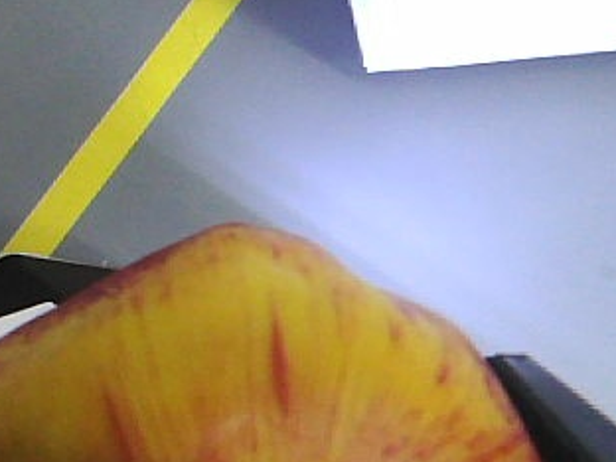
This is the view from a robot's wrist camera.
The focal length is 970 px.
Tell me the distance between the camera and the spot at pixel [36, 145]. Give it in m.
That's 1.149 meters.

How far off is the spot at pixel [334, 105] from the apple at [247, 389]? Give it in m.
~1.037 meters

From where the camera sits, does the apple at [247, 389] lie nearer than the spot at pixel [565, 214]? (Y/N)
Y.

